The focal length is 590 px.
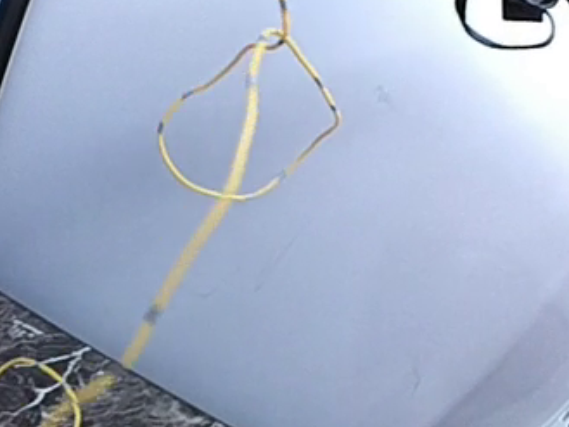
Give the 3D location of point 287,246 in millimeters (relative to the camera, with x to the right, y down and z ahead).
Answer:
(4, 37, 667)

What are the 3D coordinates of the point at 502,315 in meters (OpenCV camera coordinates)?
(0.241, 0.105, 0.616)

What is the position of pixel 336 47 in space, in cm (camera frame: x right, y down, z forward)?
(6.0, -18.4, 64.2)

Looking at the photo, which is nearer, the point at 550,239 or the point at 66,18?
the point at 550,239

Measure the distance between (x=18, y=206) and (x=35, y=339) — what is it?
0.735 ft

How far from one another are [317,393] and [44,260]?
1.304 ft

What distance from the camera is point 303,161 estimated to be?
65.8cm

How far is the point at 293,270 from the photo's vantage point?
667 mm

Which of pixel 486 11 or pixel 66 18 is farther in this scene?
pixel 66 18

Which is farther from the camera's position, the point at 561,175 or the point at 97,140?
the point at 97,140

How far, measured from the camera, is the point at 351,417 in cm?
65.9

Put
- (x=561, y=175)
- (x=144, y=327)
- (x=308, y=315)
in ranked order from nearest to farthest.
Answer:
(x=561, y=175) → (x=308, y=315) → (x=144, y=327)

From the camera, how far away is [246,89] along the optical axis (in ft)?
2.19

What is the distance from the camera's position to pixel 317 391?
667 mm

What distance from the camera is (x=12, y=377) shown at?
0.52m

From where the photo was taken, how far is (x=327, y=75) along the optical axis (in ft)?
2.12

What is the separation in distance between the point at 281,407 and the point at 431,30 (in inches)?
18.21

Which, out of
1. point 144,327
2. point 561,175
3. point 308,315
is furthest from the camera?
point 144,327

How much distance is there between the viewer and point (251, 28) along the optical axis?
664mm

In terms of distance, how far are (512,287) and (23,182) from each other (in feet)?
2.05

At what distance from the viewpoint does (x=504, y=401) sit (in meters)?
0.62

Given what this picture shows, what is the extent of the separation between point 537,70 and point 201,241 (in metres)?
0.42

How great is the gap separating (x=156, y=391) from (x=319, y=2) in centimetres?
47.0
